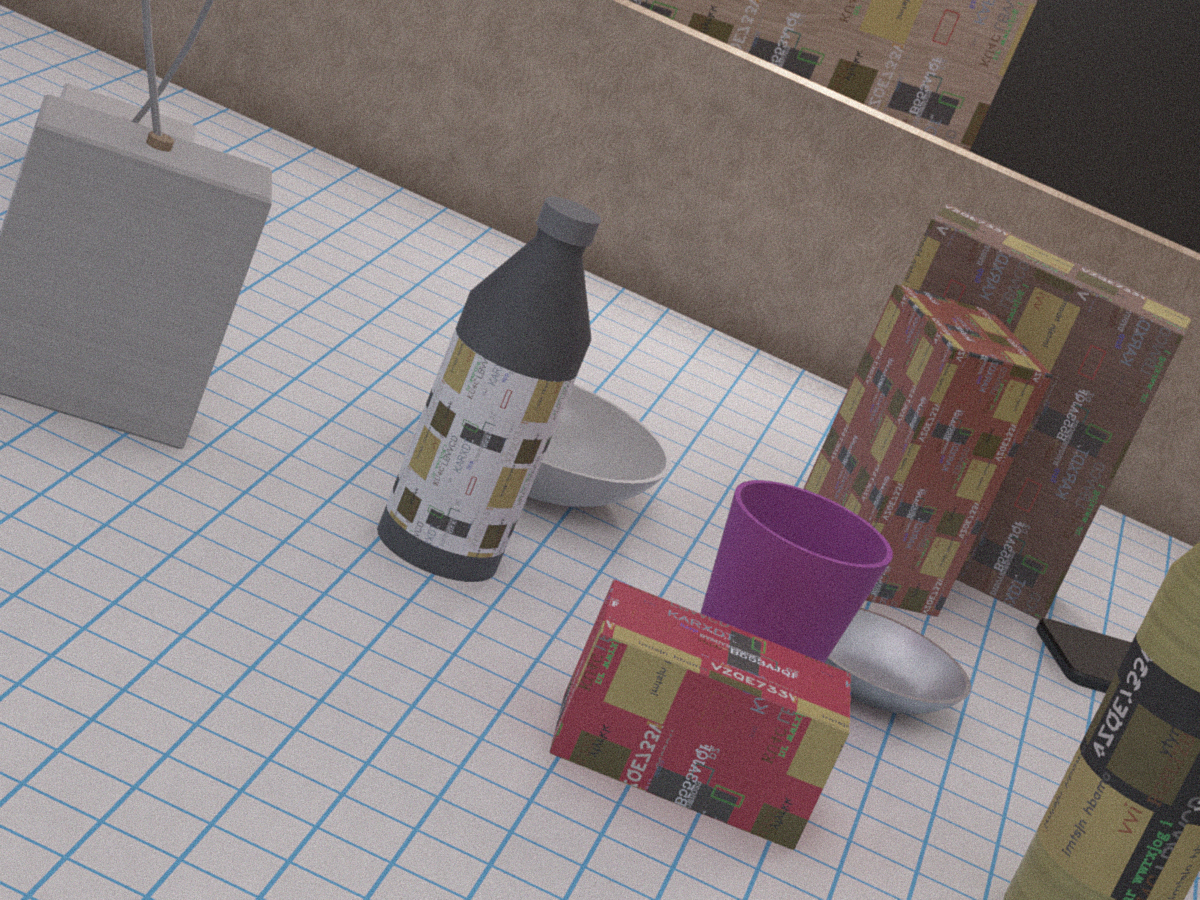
- Is the bowl at pixel (897, 667) further away from the camera than the spot at pixel (2, 511)? True or false?
- true
- If I'm looking through this camera, how far away is the bottle at pixel (495, 404)?
- 4.7ft
- How far is the box at pixel (929, 437) from me, looking through this camera?
- 5.3ft
- Which of the spot at pixel (545, 846) or the spot at pixel (930, 596) is the shorter distance from the camera?
- the spot at pixel (545, 846)
- Guess how far the spot at pixel (397, 507) is from the lens.
- 4.8ft
